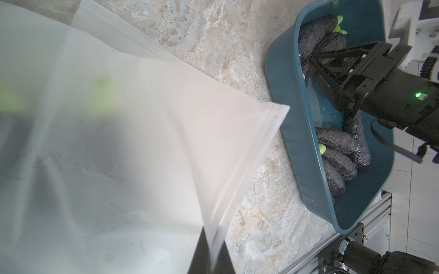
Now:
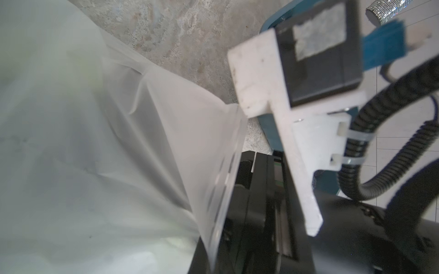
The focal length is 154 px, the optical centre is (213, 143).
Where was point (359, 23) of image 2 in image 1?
moved
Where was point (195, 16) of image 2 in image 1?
[222, 7]
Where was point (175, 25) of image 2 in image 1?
[201, 17]
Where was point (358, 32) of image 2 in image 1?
moved
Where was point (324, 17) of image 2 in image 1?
moved
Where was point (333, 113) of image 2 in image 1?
moved
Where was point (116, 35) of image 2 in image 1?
[142, 29]
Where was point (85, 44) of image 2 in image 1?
[112, 39]
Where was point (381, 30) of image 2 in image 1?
moved
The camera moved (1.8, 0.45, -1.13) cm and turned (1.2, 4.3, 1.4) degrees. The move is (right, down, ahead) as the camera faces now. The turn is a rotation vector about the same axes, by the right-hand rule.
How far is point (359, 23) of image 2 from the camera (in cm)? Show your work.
In image 1: it moved, so can't triangulate
Estimated depth ≈ 5.3 cm
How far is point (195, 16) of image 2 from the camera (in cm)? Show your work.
In image 1: (222, 7)
Lens distortion: small, but non-square pixels can throw off triangulation
Estimated depth ≈ 22.5 cm
